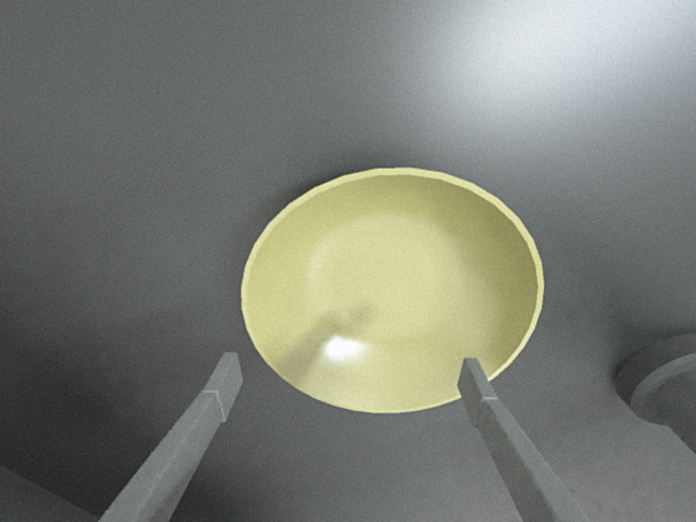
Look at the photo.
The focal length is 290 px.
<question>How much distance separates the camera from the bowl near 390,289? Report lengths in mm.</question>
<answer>roughly 215 millimeters</answer>
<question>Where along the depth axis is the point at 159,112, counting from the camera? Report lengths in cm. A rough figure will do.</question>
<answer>roughly 17 centimeters</answer>
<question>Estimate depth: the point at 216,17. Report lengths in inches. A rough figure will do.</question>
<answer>roughly 6 inches</answer>
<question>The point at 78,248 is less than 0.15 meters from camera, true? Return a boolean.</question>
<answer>false</answer>
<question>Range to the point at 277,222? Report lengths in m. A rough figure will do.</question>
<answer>roughly 0.15 meters</answer>
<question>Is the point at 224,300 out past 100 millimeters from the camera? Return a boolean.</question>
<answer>true</answer>
